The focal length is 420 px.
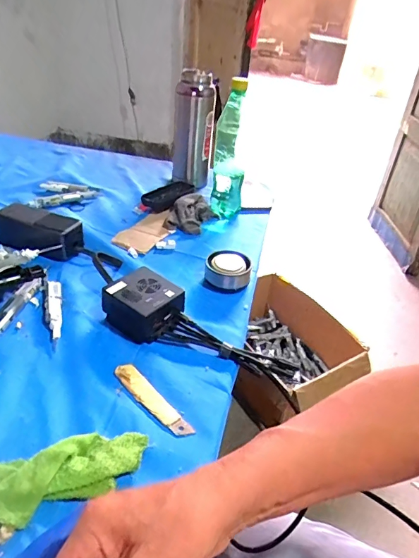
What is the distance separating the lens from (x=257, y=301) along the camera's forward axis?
1416 mm

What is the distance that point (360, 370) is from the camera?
41.81 inches

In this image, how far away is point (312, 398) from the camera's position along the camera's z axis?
1007 mm

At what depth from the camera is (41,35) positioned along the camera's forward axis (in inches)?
69.56

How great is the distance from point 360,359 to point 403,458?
0.810m

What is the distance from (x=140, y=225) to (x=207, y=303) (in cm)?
23.3

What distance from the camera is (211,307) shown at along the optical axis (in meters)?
0.573

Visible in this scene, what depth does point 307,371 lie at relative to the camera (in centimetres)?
124.1

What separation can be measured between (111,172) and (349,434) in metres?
0.763

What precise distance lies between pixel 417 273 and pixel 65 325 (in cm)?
157.6

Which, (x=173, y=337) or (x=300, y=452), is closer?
(x=300, y=452)

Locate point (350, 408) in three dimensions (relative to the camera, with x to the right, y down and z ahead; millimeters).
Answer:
(107, 99, 316)

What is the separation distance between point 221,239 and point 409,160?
1131mm

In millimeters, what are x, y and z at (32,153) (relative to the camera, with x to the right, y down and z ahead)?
(-412, -292, 969)

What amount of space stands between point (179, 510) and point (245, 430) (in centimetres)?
87.5

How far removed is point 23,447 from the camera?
1.244 feet

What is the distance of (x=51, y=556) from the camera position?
306 millimetres

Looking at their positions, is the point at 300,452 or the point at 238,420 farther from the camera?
the point at 238,420

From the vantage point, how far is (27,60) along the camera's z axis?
1844mm

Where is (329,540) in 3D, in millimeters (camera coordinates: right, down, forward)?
(124, 272, 432)

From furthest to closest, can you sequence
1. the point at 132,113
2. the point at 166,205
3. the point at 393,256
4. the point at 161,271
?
1. the point at 132,113
2. the point at 393,256
3. the point at 166,205
4. the point at 161,271

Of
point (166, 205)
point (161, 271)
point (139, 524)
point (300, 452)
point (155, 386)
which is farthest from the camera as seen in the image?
point (166, 205)

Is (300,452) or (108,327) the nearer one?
(300,452)
